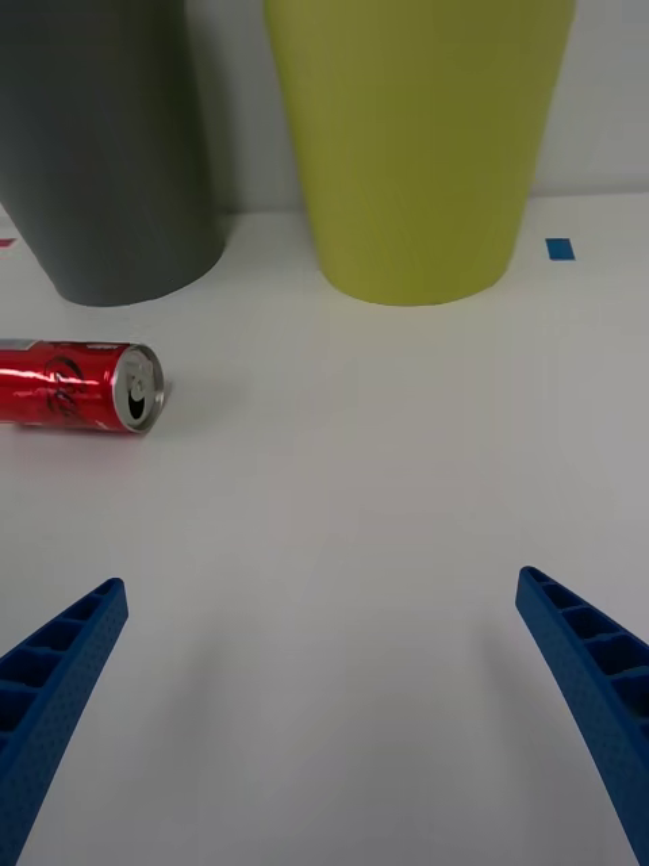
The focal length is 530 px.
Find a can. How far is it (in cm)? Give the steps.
Pixel: (79, 384)
Edge pixels: (82, 429), (83, 343)
Span in the image = √((83 − 82)² + (429 − 343)²) = 86 px
Actual span ≈ 5.1 cm
Distance = focal length × actual span ÷ span in the image = 530 × 5.1 ÷ 86 = 31.4 cm
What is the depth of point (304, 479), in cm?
28.6
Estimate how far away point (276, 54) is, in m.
0.32
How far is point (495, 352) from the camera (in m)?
0.34
